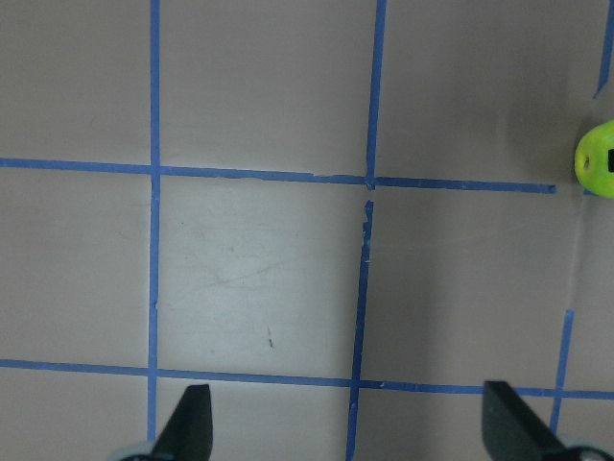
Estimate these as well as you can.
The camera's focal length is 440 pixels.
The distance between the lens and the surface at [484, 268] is 50.5 cm.
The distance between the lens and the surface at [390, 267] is 50.7 cm.
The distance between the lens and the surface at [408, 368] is 52.4 cm.
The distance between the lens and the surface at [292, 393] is 53.1 cm.
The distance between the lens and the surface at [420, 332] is 51.8 cm.
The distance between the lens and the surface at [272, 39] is 47.3 cm.
